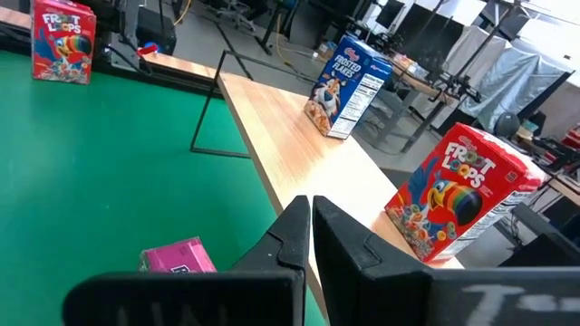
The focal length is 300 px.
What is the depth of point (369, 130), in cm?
356.3
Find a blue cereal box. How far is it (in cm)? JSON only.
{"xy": [357, 71], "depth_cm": 37.4}
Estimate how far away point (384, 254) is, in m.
0.06
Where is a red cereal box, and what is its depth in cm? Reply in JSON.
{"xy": [476, 177], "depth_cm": 24.9}
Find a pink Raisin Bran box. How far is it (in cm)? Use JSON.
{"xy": [182, 257], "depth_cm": 20.1}
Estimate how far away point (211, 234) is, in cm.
38.2
